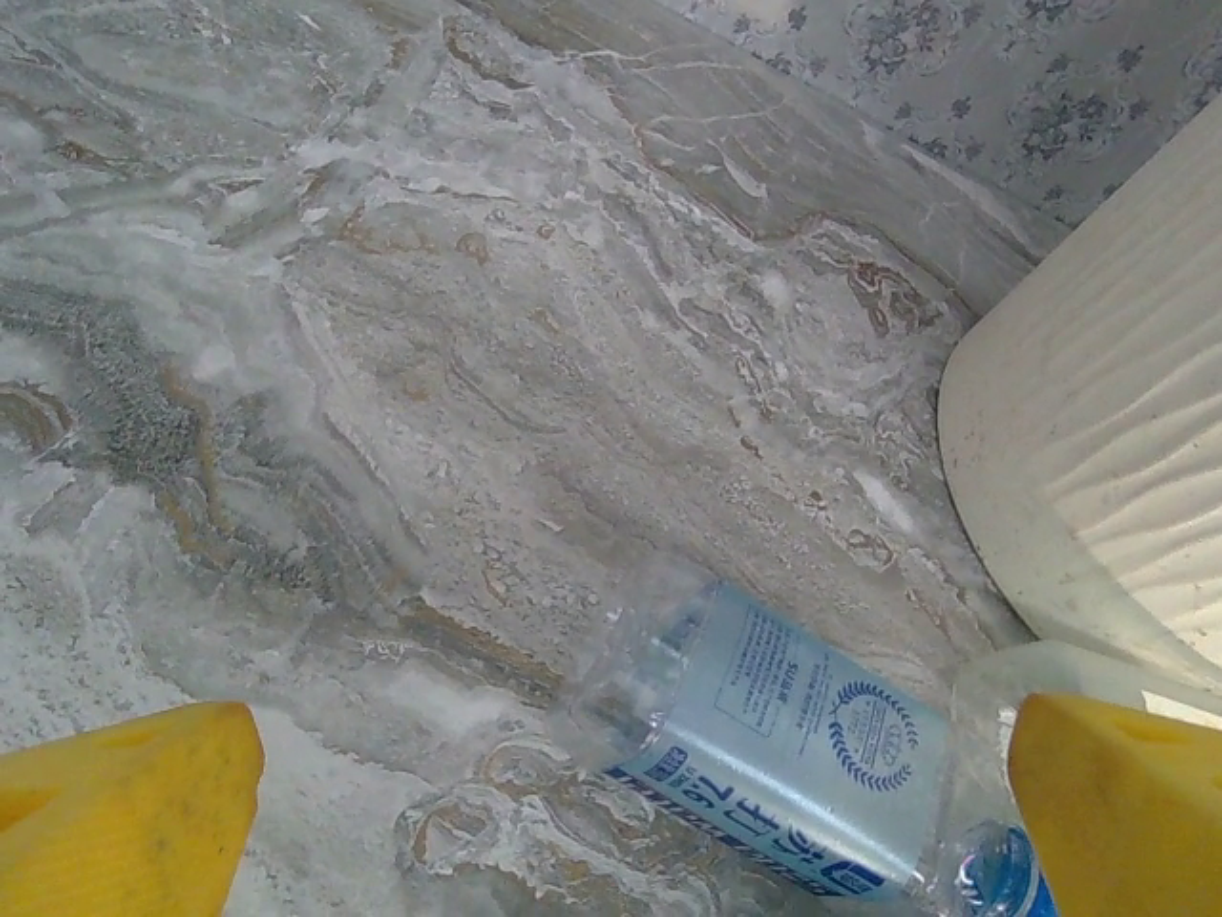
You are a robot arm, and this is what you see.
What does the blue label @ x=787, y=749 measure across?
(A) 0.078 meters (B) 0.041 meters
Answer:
(A)
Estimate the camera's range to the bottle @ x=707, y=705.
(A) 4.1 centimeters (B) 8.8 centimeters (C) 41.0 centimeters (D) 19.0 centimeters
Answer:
(D)
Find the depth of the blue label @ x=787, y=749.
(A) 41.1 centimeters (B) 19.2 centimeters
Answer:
(B)
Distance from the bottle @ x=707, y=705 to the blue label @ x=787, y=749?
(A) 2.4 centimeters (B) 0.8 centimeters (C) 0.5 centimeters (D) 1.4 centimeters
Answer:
(A)
